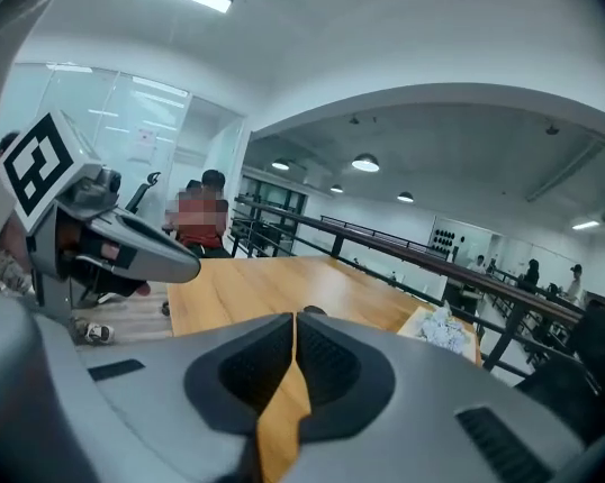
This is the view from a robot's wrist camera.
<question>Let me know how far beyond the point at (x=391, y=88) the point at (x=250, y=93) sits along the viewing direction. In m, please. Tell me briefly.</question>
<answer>The point at (x=250, y=93) sits 1.20 metres further back.</answer>
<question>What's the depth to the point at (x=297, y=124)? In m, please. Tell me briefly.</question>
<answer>About 1.93 metres.</answer>
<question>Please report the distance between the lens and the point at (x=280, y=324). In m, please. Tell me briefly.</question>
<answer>It's roughly 0.09 metres from the lens.</answer>
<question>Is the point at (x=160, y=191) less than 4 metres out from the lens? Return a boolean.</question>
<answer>True</answer>
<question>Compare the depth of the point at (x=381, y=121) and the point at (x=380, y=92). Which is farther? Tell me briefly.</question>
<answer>That would be the point at (x=381, y=121).</answer>
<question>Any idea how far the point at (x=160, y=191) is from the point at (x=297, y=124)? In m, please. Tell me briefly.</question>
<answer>Just about 2.18 metres.</answer>
